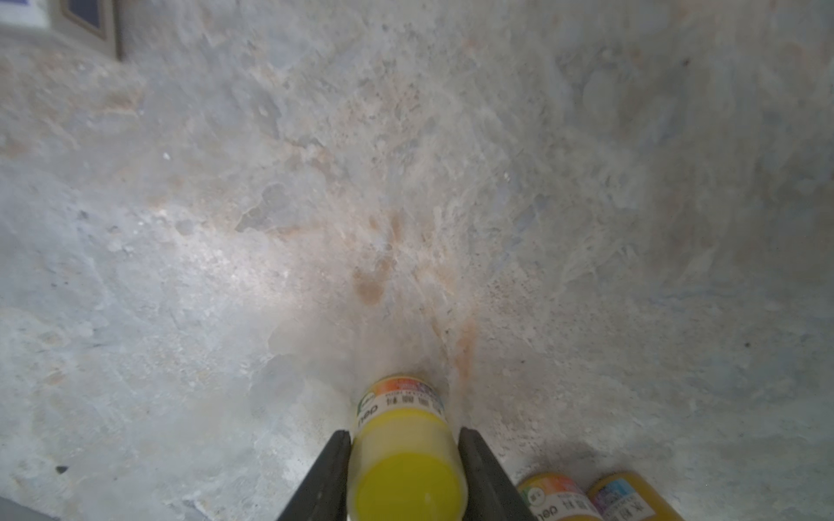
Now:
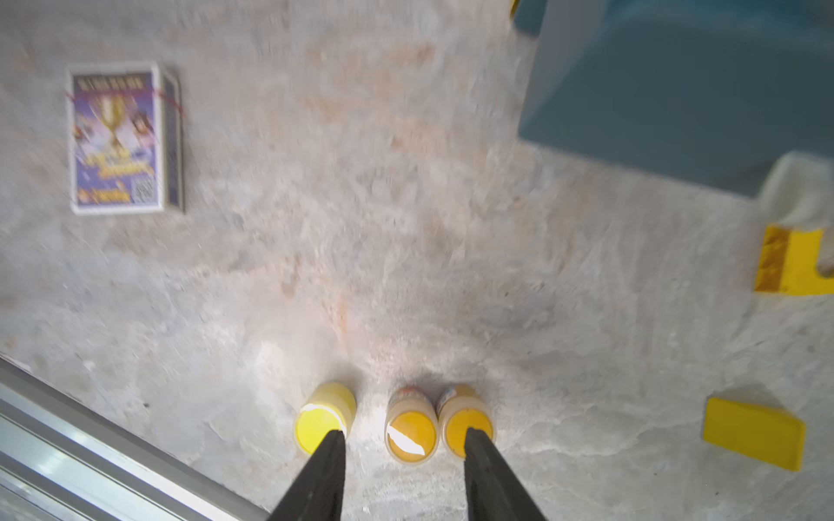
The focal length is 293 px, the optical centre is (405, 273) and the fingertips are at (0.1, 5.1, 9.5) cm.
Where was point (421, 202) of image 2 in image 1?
[671, 146]
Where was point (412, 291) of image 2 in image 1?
[601, 320]
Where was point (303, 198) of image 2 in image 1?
[429, 82]
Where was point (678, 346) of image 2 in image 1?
out of view
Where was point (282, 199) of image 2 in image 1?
[379, 72]
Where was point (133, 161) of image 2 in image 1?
out of view
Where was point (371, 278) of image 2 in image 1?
[534, 287]
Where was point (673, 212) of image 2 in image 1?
out of view
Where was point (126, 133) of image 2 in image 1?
out of view
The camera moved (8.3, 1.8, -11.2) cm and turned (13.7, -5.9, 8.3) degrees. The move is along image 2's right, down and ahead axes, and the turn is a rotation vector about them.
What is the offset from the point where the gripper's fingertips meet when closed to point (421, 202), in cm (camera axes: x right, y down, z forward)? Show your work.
Match in image 1: (671, 146)
Lens distortion: small
Corrected for the turn = (671, 146) rotated by (-13.7, 5.9, -8.3) degrees = (686, 176)
Shift in x = 686 - 421 = 265 px
Pixels from centre = 686 - 405 = 281 px
Depth = (focal length * move right - pixels from centre * move ahead) / shift = (293 * 8.3 - 281 * (-11.2)) / 265 = (2431.9 - (-3147.2)) / 265 = 5579.1 / 265 = 21.1 cm
Right of the camera ~ 1.2 cm
Down from the camera ~ -4.8 cm
Offset = (right, down, depth) - fingertips = (1.2, -4.8, 21.1) - (0.1, 5.1, 9.5) = (1.1, -9.9, 11.6) cm
Between the fingers? no
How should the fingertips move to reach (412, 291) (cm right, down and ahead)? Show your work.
Match in image 1: (601, 320)
Lens distortion: small
Corrected for the turn = (601, 320) rotated by (-13.7, 5.9, -8.3) degrees = (673, 367)
Shift in x = 673 - 412 = 261 px
Pixels from centre = 673 - 405 = 268 px
Depth = (focal length * move right - pixels from centre * move ahead) / shift = (293 * 8.3 - 268 * (-11.2)) / 261 = (2431.9 - (-3001.6)) / 261 = 5433.5 / 261 = 20.8 cm
Right of the camera = (x - centre x) * depth / focal length = (412 - 405) * 20.8 / 293 = 0.5 cm
Down from the camera = (y - centre y) * depth / focal length = (291 - 273) * 20.8 / 293 = 1.3 cm
Offset = (right, down, depth) - fingertips = (0.5, 1.3, 20.8) - (0.1, 5.1, 9.5) = (0.4, -3.8, 11.3) cm
Between the fingers? no
